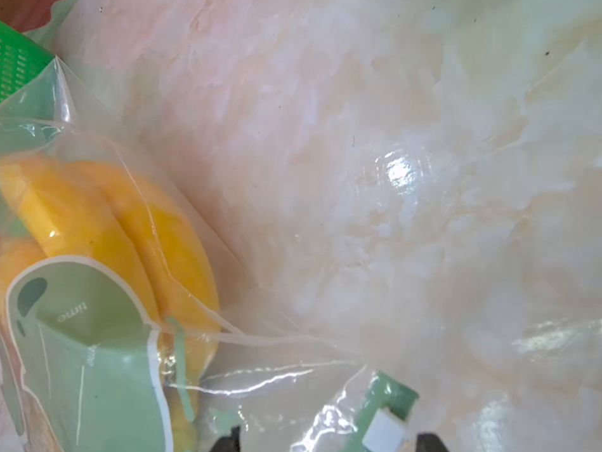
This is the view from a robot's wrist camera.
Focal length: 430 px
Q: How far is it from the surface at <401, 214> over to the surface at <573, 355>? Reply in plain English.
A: Estimated: 80 millimetres.
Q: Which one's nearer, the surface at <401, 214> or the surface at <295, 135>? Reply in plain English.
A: The surface at <401, 214> is closest.
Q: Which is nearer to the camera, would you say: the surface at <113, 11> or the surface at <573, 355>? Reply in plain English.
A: The surface at <573, 355> is nearer the lens.
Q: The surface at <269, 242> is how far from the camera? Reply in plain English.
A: The camera is 238 millimetres from the surface at <269, 242>.
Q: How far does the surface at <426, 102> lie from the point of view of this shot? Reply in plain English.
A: Approximately 185 millimetres.
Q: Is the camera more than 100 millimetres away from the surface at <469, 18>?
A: yes
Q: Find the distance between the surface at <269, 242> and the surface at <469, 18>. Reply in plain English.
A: approx 140 millimetres
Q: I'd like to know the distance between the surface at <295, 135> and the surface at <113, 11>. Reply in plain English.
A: About 311 millimetres.
